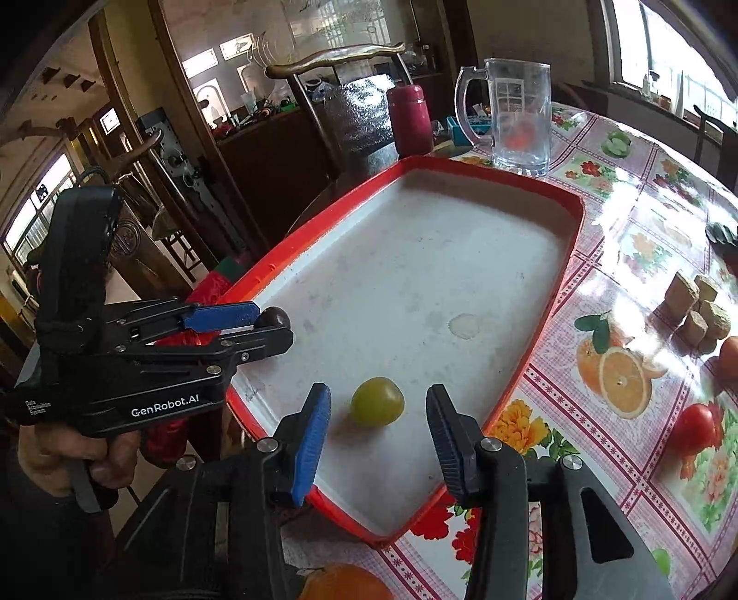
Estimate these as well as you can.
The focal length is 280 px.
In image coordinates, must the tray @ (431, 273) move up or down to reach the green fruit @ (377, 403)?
down

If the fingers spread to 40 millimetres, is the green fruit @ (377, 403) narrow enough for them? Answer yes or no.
yes

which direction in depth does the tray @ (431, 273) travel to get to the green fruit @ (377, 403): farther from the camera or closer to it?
closer

